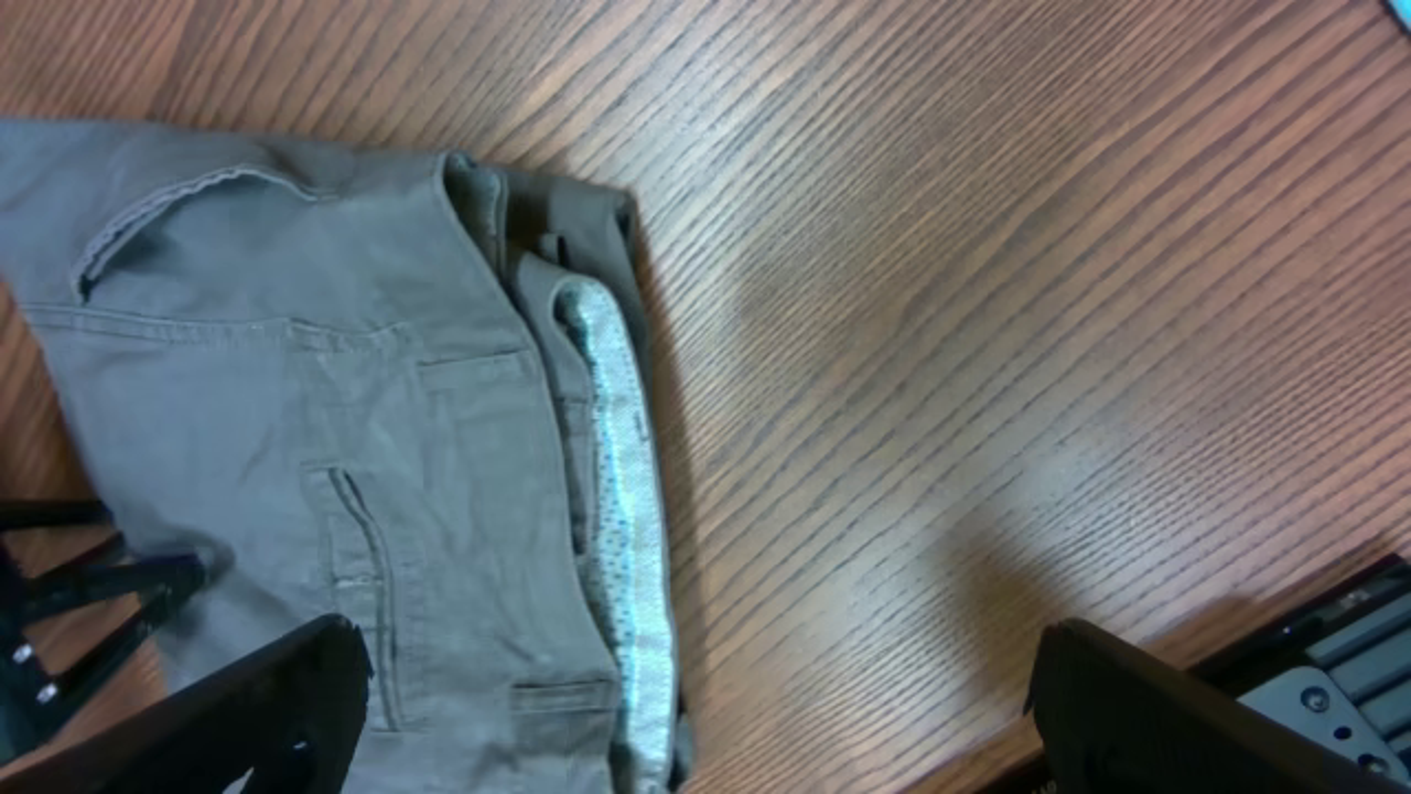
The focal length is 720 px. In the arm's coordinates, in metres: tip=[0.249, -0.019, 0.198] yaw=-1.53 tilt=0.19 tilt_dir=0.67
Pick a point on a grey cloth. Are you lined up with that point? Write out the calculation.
Grey cloth: at (340, 320)
Going straight down, the gripper lands at: (759, 344)
Error right in the image ~ -0.170 m
Error up in the image ~ 0.009 m
Image right, in the arm's axes = (cos(yaw), sin(yaw)) = (cos(-1.53), sin(-1.53)) = (0.041, -0.999)
Image up, in the arm's axes = (-sin(yaw), cos(yaw)) = (0.999, 0.041)
Move = error right * image right + error up * image up = -0.170 * (0.041, -0.999) + 0.009 * (0.999, 0.041) = (0.002, 0.170) m
Goal = tip + move = (0.249, -0.019) + (0.002, 0.170) = (0.251, 0.151) m
Length of the move = sqrt(0.002**2 + 0.170**2) = 0.170 m
Lined up (within 0.02 m)? 0.170 >= 0.02, so no
